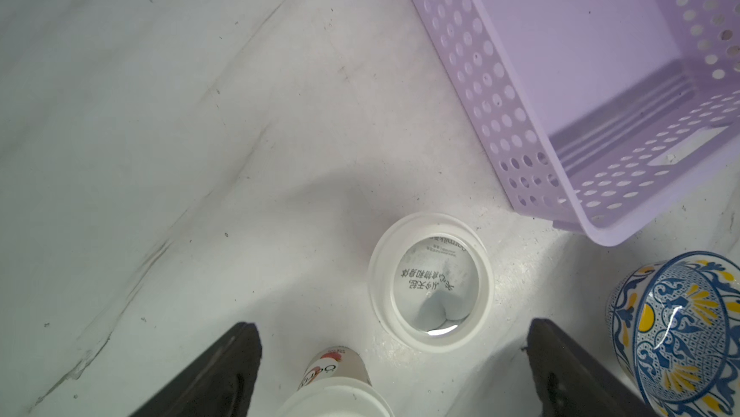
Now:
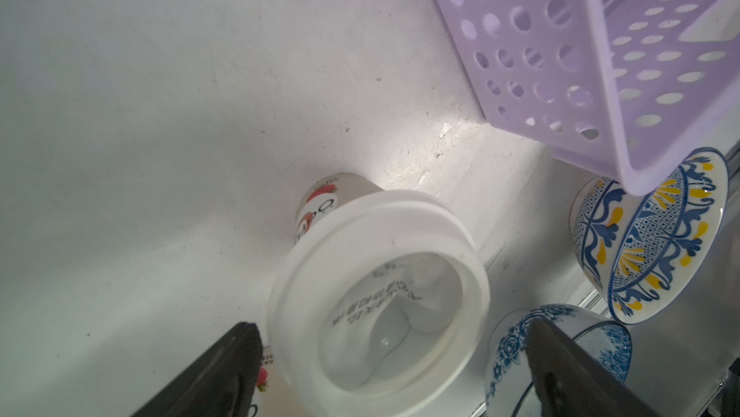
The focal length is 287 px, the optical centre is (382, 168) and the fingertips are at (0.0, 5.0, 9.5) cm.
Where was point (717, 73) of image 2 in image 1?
[661, 180]
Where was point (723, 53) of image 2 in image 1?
[670, 170]
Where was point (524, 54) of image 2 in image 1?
[523, 159]
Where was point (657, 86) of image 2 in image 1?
[626, 189]
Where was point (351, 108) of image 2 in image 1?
[422, 186]
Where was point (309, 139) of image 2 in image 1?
[395, 200]
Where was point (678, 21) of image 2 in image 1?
[651, 155]
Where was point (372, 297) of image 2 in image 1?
[424, 273]
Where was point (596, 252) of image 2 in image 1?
[621, 335]
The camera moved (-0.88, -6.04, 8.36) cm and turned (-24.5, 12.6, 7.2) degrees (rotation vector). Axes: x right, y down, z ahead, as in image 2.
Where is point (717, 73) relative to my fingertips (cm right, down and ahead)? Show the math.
In image 1: (661, 180)
Lens distortion: small
Without the rotation = (661, 180) rotated by (24.5, -12.6, -7.2) degrees = (569, 30)
Shift in x = 569 - 717 = -148 px
Pixels from centre = 569 - 382 = 187 px
Depth = (focal length × move right - pixels from centre × move ahead) / shift = (287 × (-0.88) - 187 × 8.36) / (-148) = (-252.56 - 1563.32) / (-148) = -1815.88 / (-148) = 12.3 cm
Right of the camera ≈ 14.4 cm
Down from the camera ≈ -3.8 cm
From the fingertips = (right, down, depth) - fingertips = (14.4, -3.8, 12.3) - (0.0, 5.0, 9.5) = (14.4, -8.8, 2.8) cm
Would the fingertips close on that exact spot? no
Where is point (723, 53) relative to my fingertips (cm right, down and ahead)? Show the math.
In image 1: (670, 170)
Lens distortion: small
Without the rotation = (670, 170) rotated by (24.5, -12.6, -7.2) degrees = (578, 19)
Shift in x = 578 - 723 = -145 px
Pixels from centre = 578 - 382 = 196 px
Depth = (focal length × move right - pixels from centre × move ahead) / shift = (287 × (-0.88) - 196 × 8.36) / (-145) = (-252.56 - 1638.56) / (-145) = -1891.12 / (-145) = 13.0 cm
Right of the camera ≈ 15.5 cm
Down from the camera ≈ -5.0 cm
From the fingertips = (right, down, depth) - fingertips = (15.5, -5.0, 13.0) - (0.0, 5.0, 9.5) = (15.5, -10.0, 3.5) cm
Would the fingertips close on that exact spot? no
